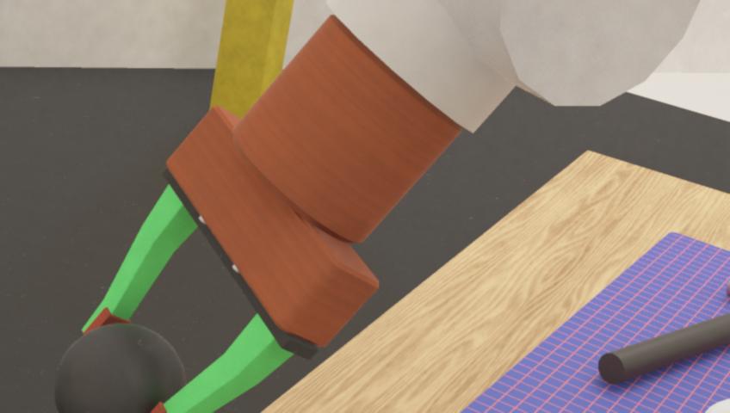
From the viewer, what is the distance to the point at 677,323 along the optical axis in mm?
1170

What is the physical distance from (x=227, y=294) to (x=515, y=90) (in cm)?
249.7

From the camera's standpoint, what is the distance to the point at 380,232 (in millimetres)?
3647

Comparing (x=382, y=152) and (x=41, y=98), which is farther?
(x=41, y=98)

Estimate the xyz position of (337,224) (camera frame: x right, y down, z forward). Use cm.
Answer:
(-1.1, 0.7, 53.2)

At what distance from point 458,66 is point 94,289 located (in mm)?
2590

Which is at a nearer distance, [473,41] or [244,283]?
[473,41]

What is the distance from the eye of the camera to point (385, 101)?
0.515 m

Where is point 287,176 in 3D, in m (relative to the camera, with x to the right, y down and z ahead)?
(-0.031, -0.012, 0.523)

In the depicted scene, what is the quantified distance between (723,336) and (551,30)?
695 millimetres

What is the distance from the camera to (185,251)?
10.795 ft

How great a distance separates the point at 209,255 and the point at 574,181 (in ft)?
6.269

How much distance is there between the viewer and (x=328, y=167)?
0.521m

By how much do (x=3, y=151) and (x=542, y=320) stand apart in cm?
282.1

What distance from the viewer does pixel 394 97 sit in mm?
515

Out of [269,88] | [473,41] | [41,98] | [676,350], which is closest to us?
[473,41]

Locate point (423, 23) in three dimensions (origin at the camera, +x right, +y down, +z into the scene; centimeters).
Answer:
(2.2, -6.9, 50.5)

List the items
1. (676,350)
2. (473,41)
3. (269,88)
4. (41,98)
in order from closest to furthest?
(473,41), (269,88), (676,350), (41,98)

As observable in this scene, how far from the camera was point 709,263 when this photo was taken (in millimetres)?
1326

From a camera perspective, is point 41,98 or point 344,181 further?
point 41,98

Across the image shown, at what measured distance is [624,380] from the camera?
103.2cm

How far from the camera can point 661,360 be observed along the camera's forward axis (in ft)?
3.467

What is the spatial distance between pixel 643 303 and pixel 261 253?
728mm
